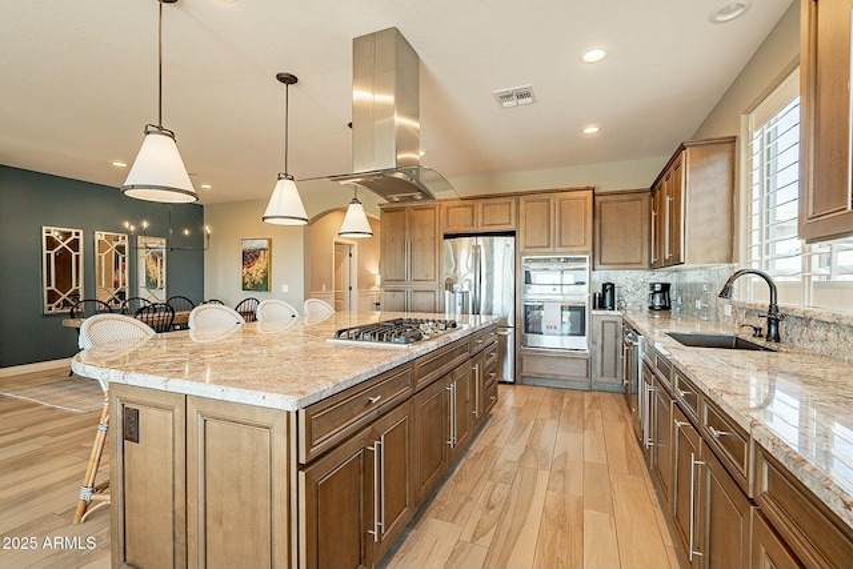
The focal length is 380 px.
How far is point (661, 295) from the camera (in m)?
4.371
